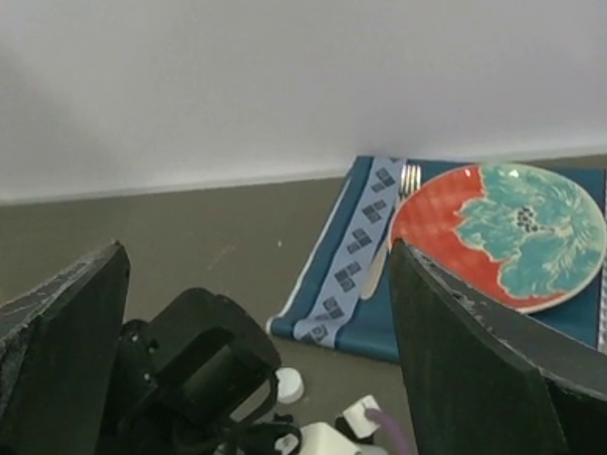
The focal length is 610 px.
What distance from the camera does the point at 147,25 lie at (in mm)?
754

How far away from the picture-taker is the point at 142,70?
31.73 inches

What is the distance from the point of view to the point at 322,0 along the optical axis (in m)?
0.70

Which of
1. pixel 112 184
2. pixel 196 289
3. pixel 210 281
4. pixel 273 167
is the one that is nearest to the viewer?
pixel 196 289

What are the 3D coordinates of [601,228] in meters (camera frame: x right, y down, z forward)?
(0.300, 0.000, 0.629)

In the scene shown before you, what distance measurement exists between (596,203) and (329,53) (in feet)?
1.15

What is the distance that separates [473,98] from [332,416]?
0.42m

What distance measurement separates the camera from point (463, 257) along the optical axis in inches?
26.17

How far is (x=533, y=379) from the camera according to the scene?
76mm

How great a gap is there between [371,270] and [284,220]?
15.4 cm

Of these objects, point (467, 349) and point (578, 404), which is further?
point (467, 349)

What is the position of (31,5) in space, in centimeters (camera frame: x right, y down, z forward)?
(-35.7, -29.1, 75.9)

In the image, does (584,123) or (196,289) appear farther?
(584,123)

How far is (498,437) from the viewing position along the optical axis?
8.5 centimetres

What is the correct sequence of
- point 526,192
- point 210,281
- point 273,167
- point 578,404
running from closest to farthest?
point 578,404, point 526,192, point 210,281, point 273,167

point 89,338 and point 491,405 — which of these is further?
point 89,338

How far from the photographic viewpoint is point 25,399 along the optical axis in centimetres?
8.7

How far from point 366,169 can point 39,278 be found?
0.48m

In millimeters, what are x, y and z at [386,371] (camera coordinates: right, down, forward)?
(79, 137, 604)

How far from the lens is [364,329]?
634mm

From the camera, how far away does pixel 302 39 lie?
73.5 cm

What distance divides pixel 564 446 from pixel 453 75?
0.72m

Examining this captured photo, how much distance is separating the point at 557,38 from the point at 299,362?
45.9 centimetres
